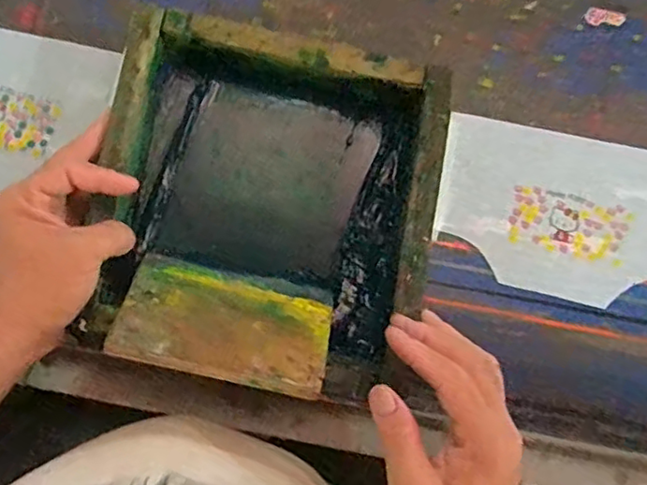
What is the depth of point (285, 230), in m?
0.414
